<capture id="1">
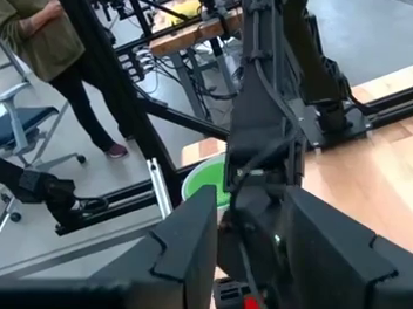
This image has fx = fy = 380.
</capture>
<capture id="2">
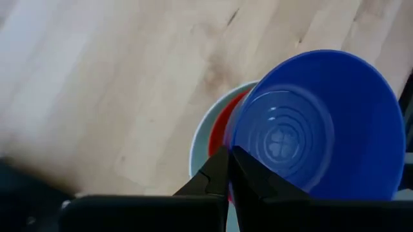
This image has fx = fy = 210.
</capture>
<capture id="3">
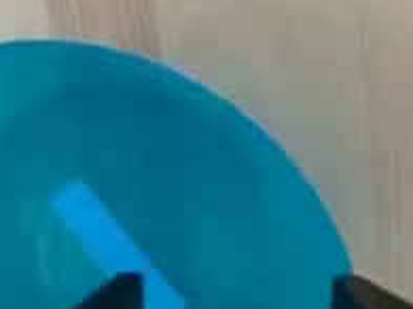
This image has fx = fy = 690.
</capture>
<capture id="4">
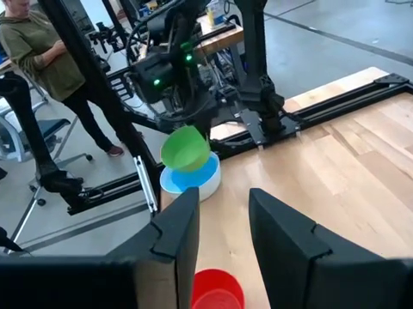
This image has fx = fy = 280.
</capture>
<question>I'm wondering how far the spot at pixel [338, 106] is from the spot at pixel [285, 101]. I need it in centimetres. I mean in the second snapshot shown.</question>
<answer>3.6 cm</answer>
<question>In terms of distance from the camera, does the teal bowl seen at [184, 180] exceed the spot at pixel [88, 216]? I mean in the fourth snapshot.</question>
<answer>no</answer>
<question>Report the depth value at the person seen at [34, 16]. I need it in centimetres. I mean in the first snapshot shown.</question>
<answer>215.6 cm</answer>
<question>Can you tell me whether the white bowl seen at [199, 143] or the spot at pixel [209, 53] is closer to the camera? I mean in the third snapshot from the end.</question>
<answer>the white bowl seen at [199, 143]</answer>
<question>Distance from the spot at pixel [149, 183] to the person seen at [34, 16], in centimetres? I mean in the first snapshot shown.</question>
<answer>178.6 cm</answer>
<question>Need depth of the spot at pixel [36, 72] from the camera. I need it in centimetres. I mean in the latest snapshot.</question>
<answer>210.4 cm</answer>
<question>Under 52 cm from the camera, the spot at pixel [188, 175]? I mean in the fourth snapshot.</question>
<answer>no</answer>
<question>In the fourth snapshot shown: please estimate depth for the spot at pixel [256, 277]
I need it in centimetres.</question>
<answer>48.9 cm</answer>
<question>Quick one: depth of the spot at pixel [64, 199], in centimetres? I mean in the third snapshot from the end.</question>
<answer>22.4 cm</answer>
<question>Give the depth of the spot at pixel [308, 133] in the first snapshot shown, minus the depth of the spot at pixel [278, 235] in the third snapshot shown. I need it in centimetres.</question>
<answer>63.7 cm</answer>
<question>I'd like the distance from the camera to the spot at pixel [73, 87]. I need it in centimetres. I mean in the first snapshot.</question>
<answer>246.1 cm</answer>
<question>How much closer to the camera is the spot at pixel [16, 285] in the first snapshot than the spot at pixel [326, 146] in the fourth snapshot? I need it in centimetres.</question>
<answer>65.3 cm</answer>
